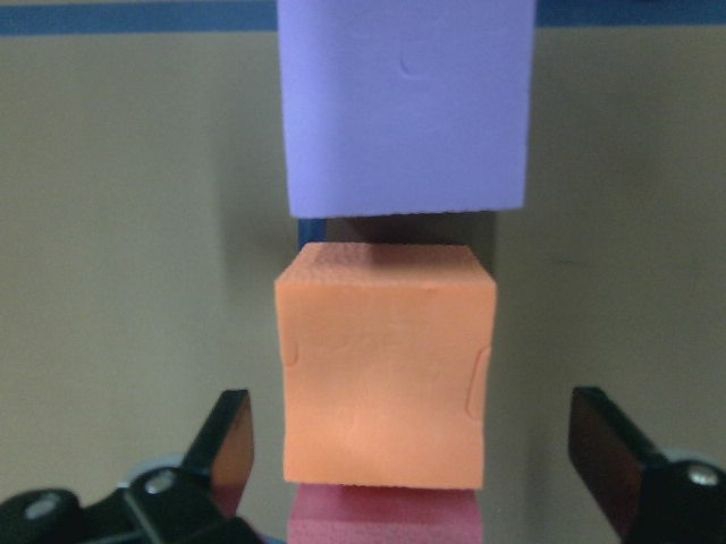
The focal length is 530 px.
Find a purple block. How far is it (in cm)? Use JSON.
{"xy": [406, 91], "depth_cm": 12.4}
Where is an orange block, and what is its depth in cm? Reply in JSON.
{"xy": [387, 325], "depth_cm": 14.1}
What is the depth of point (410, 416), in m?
0.147
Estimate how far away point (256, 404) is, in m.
0.213
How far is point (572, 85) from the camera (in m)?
0.180
